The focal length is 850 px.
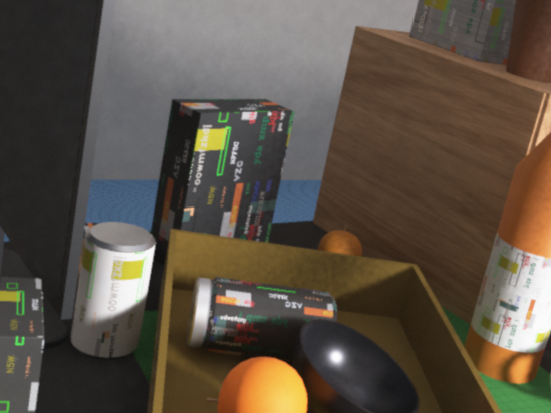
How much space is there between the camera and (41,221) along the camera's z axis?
653mm

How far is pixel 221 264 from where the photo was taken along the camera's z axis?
1.007 m

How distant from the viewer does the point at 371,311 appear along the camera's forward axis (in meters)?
1.045

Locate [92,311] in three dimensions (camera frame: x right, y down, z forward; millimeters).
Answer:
(-174, 100, 826)

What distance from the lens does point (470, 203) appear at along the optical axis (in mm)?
1072

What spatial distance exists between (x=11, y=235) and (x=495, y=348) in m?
0.536

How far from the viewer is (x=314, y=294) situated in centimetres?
88.8

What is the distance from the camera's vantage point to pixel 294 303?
87.0 centimetres

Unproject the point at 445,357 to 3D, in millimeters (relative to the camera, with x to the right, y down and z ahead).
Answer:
(175, 156, 876)

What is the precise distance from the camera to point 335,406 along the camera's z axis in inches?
29.42

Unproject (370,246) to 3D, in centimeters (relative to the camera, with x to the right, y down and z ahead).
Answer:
(13.8, 5.7, 122.5)

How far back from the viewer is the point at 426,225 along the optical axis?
1135 mm

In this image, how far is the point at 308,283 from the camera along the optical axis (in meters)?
1.025
